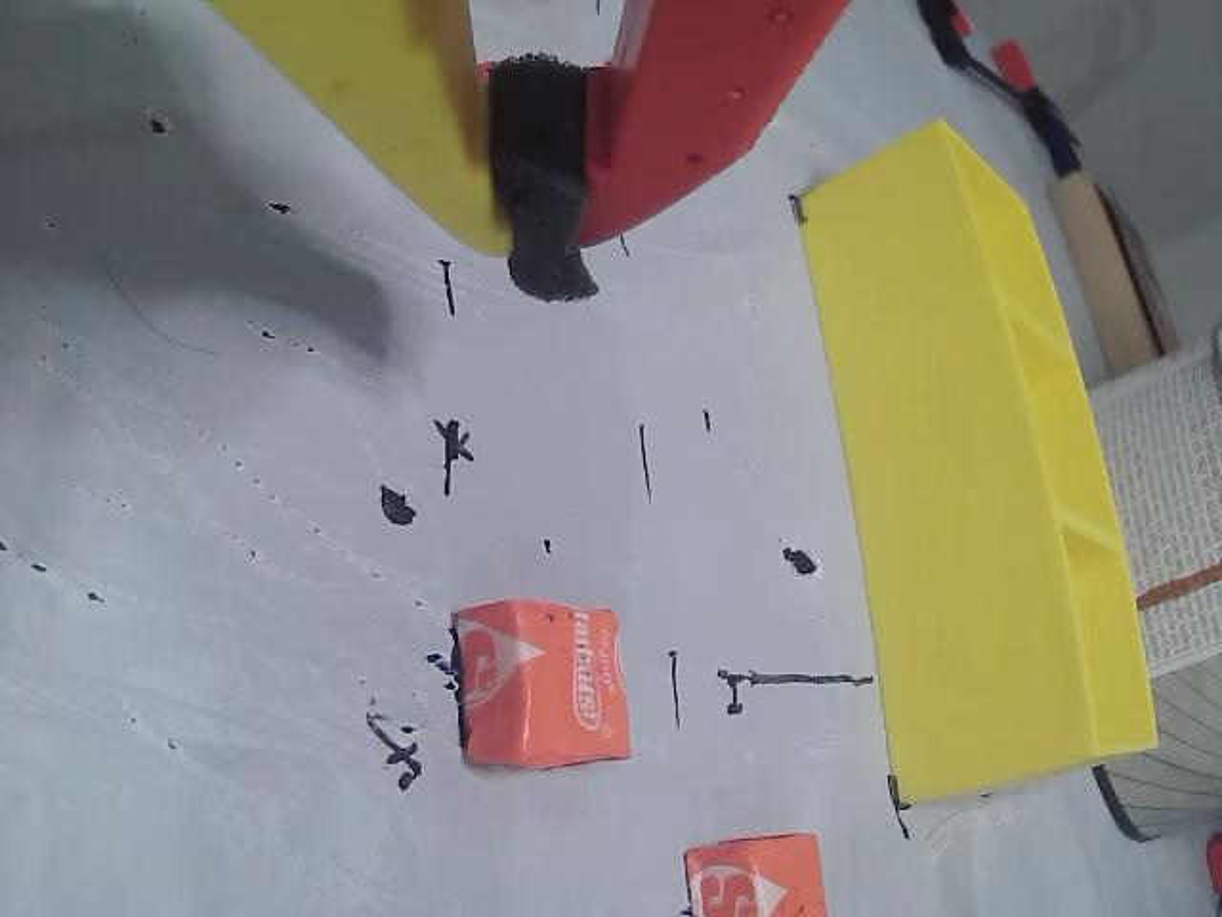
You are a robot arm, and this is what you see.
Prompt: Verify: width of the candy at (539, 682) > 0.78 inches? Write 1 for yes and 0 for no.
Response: 1

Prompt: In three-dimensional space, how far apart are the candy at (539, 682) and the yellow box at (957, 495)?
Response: My estimate is 9.6 inches.

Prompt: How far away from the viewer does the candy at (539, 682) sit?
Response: Depth: 5.2 inches.

